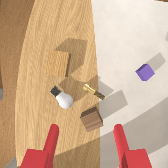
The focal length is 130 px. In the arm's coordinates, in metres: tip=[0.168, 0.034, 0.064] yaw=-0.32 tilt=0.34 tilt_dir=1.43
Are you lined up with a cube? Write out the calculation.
Cube: at (91, 119)
Spot straight below the gripper: (89, 104)
Error right in the image ≈ 0.004 m
Error up in the image ≈ -0.020 m
Image right, in the arm's axes = (cos(yaw), sin(yaw)) = (cos(-0.32), sin(-0.32)) = (0.949, -0.315)
Image up, in the arm's axes = (-sin(yaw), cos(yaw)) = (0.315, 0.949)
Move = error right × image right + error up × image up = 0.004 × (0.949, -0.315) + (-0.020) × (0.315, 0.949) = (-0.003, -0.020) m
Goal = tip + move = (0.168, 0.034) + (-0.003, -0.020) = (0.165, 0.014) m
Length of the move = √((-0.003)² + (-0.020)²) = 0.02022 m
Lined up (within 0.02 m)? 0.02022 ≥ 0.02, so no
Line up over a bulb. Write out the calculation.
Bulb: at (62, 98)
Spot straight below the gripper: (89, 104)
Error right in the image ≈ -0.049 m
Error up in the image ≈ 0.017 m
Image right, in the arm's axes = (cos(yaw), sin(yaw)) = (cos(-0.32), sin(-0.32)) = (0.949, -0.315)
Image up, in the arm's axes = (-sin(yaw), cos(yaw)) = (0.315, 0.949)
Move = error right × image right + error up × image up = -0.049 × (0.949, -0.315) + 0.017 × (0.315, 0.949) = (-0.041, 0.032) m
Goal = tip + move = (0.168, 0.034) + (-0.041, 0.032) = (0.127, 0.066) m
Length of the move = √((-0.041)² + 0.032²) = 0.052 m
Lined up before moving (within 0.02 m)? 0.052 ≥ 0.02, so no
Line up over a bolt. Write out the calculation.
Bolt: at (93, 91)
Spot straight below the gripper: (89, 104)
Error right in the image ≈ 0.006 m
Error up in the image ≈ 0.028 m
Image right, in the arm's axes = (cos(yaw), sin(yaw)) = (cos(-0.32), sin(-0.32)) = (0.949, -0.315)
Image up, in the arm's axes = (-sin(yaw), cos(yaw)) = (0.315, 0.949)
Move = error right × image right + error up × image up = 0.006 × (0.949, -0.315) + 0.028 × (0.315, 0.949) = (0.015, 0.025) m
Goal = tip + move = (0.168, 0.034) + (0.015, 0.025) = (0.183, 0.059) m
Length of the move = √(0.015² + 0.025²) = 0.029 m
Lined up before moving (within 0.02 m)? 0.029 ≥ 0.02, so no
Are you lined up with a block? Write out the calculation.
Block: at (58, 63)
Spot straight below the gripper: (89, 104)
Error right in the image ≈ -0.057 m
Error up in the image ≈ 0.079 m
Image right, in the arm's axes = (cos(yaw), sin(yaw)) = (cos(-0.32), sin(-0.32)) = (0.949, -0.315)
Image up, in the arm's axes = (-sin(yaw), cos(yaw)) = (0.315, 0.949)
Move = error right × image right + error up × image up = -0.057 × (0.949, -0.315) + 0.079 × (0.315, 0.949) = (-0.029, 0.093) m
Goal = tip + move = (0.168, 0.034) + (-0.029, 0.093) = (0.139, 0.127) m
Length of the move = √((-0.029)² + 0.093²) = 0.097 m
Lined up (within 0.02 m)? 0.097 ≥ 0.02, so no
